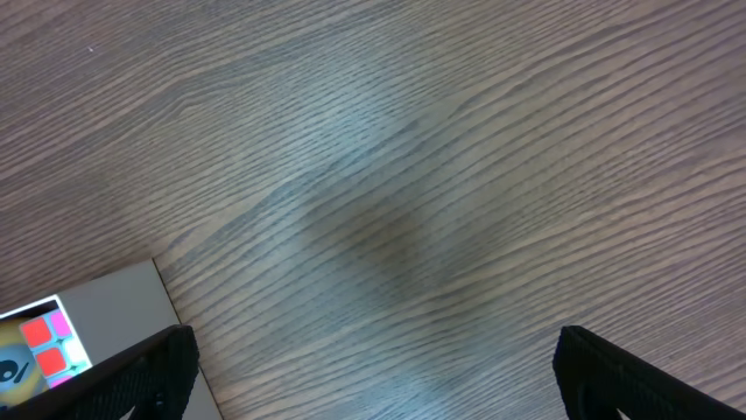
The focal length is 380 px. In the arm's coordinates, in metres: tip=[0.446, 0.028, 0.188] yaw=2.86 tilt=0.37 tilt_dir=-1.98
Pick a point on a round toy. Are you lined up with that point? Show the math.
Round toy: at (21, 379)
Spot straight below the gripper: (357, 238)
Gap right in the image ≈ -0.224 m
Gap up in the image ≈ -0.092 m
Image right, in the arm's axes = (cos(yaw), sin(yaw)) = (cos(2.86), sin(2.86)) = (-0.961, 0.278)
Image up, in the arm's axes = (-sin(yaw), cos(yaw)) = (-0.278, -0.961)
Move = gap right × image right + gap up × image up = -0.224 × (-0.961, 0.278) + (-0.092) × (-0.278, -0.961) = (0.241, 0.026) m
Goal = tip + move = (0.446, 0.028) + (0.241, 0.026) = (0.687, 0.054) m
Distance to move = √(0.241² + 0.026²) = 0.242 m
Lined up (within 0.02 m)? 0.242 ≥ 0.02, so no
